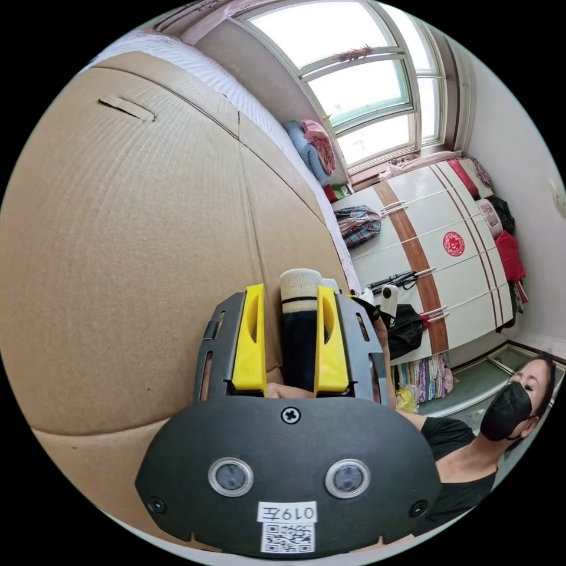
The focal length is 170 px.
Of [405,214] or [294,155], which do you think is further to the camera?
[405,214]

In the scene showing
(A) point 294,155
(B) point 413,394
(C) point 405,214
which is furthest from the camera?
(C) point 405,214

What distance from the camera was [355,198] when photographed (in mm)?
2978

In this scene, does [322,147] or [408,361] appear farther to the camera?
[408,361]

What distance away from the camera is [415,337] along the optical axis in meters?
2.108

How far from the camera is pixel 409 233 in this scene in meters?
2.447

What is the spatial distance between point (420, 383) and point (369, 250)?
2.623m

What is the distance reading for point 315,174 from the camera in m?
1.971

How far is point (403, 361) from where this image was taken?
226.5 cm

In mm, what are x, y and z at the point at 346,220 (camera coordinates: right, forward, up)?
(1115, 2772, 1215)

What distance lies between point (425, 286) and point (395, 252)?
81.2cm

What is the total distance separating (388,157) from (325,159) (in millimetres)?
2383

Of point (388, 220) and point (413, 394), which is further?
point (388, 220)

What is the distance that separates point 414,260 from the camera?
239.1cm

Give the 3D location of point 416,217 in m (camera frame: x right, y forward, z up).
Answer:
(2.449, 2.356, 1.296)

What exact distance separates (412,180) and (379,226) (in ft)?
4.493

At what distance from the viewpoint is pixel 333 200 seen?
124.71 inches

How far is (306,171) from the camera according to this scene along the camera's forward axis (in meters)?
1.581

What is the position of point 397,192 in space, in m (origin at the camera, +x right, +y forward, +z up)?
(2.235, 2.552, 1.883)

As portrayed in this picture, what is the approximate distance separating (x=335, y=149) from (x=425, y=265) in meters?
2.583

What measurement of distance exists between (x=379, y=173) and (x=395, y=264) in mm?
2197

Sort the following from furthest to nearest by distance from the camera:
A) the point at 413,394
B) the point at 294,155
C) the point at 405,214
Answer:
the point at 405,214 → the point at 413,394 → the point at 294,155

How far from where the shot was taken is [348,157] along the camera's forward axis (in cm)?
290.7
